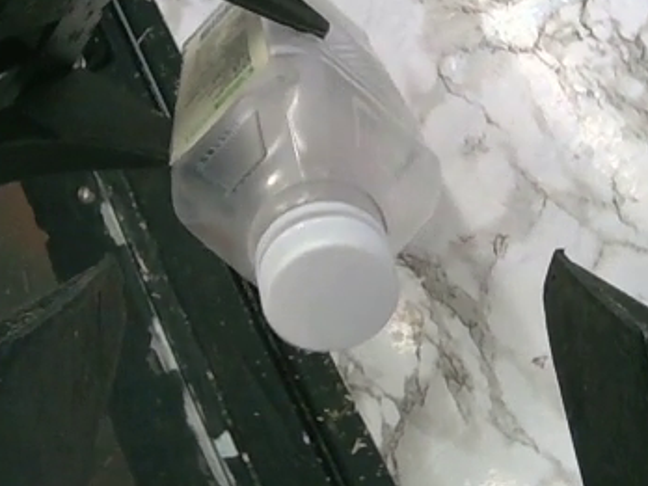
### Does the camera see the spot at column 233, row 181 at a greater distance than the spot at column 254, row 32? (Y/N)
N

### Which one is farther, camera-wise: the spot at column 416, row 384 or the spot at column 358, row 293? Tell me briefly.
The spot at column 416, row 384 is farther.

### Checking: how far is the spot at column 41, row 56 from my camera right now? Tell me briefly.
Around 10.2 inches.

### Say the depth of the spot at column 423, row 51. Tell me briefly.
Close to 17.9 inches.

